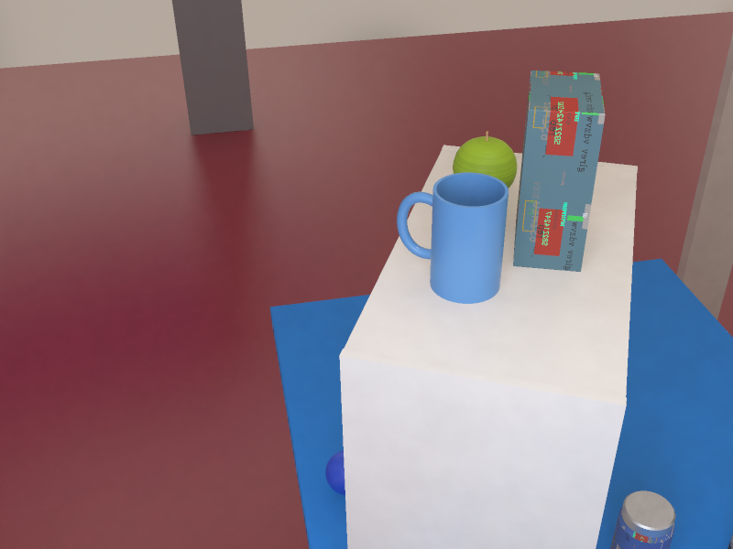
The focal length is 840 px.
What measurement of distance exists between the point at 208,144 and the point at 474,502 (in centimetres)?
342.5

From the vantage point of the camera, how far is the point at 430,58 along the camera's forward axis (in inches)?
193.40

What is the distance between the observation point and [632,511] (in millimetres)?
911

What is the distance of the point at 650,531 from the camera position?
0.89 m

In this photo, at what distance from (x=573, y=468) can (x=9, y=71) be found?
487.5 cm

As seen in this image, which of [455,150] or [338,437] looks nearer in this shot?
[455,150]

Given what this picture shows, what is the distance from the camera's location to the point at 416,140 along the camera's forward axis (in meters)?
3.97

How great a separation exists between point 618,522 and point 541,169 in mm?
426

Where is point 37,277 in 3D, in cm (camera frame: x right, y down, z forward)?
(-119.9, 1.2, 304.3)

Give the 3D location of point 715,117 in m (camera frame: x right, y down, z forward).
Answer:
(0.855, -0.385, 2.051)

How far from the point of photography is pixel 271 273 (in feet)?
9.99

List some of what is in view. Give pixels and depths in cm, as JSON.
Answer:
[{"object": "mug", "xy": [462, 235], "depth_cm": 72.6}]

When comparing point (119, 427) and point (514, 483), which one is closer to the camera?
point (514, 483)

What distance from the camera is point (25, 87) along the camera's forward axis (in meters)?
4.62

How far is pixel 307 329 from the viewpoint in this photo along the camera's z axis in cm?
134.5

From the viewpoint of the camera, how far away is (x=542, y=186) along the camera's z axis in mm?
762

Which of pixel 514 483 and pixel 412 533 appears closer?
pixel 514 483

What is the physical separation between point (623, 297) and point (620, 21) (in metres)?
5.15
